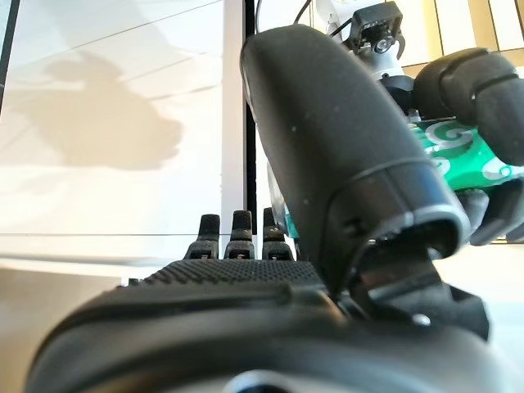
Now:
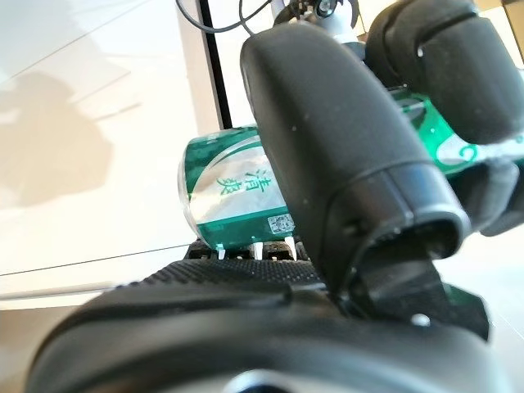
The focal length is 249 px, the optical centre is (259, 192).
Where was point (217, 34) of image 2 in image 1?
hidden
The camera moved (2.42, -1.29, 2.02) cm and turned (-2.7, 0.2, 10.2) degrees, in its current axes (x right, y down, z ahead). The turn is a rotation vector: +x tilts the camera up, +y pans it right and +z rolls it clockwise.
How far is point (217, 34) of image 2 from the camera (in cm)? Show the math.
Same point in image 1: hidden, so can't triangulate
Estimated depth ≈ 36.1 cm
